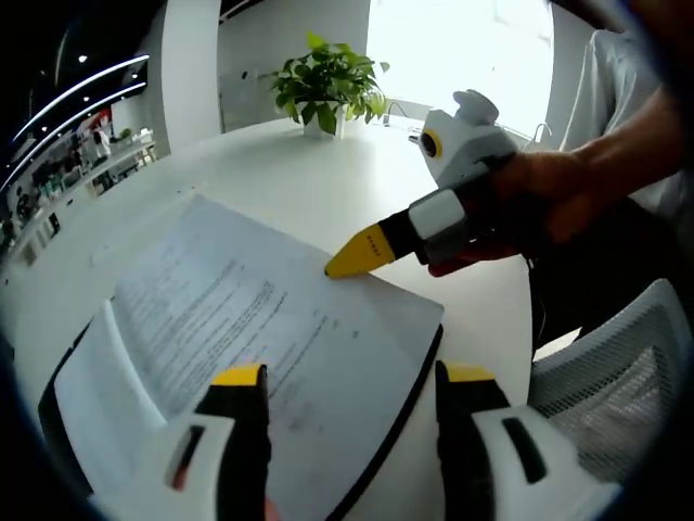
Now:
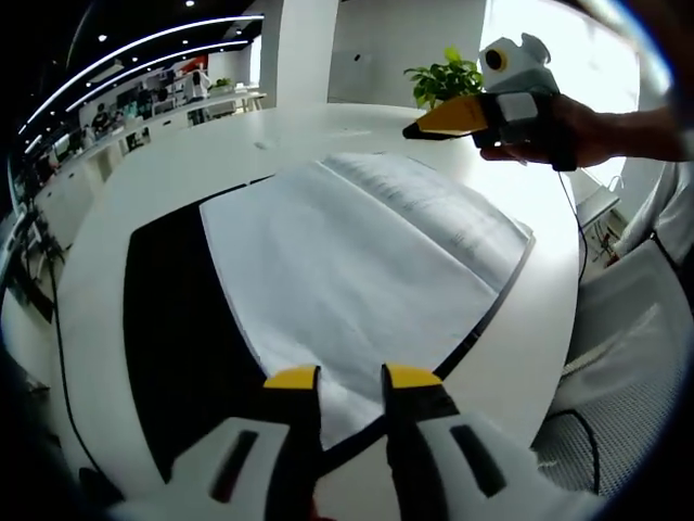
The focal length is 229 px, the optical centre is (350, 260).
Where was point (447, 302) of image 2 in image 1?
out of view
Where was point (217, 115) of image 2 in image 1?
[123, 173]
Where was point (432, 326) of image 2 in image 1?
out of view
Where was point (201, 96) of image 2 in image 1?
[105, 154]
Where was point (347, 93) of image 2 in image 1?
[240, 116]
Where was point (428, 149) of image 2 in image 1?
[275, 183]
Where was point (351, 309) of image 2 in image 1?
out of view
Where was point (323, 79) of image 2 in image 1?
[213, 108]
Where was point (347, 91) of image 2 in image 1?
[240, 114]
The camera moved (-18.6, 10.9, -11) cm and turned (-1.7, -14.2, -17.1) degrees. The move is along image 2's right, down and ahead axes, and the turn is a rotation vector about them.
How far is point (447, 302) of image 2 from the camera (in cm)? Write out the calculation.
In image 1: out of view, so can't triangulate
Estimated depth: about 16.9 cm
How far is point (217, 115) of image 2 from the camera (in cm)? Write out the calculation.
In image 1: (123, 173)
Lens distortion: too large to triangulate
Estimated depth: about 289.5 cm
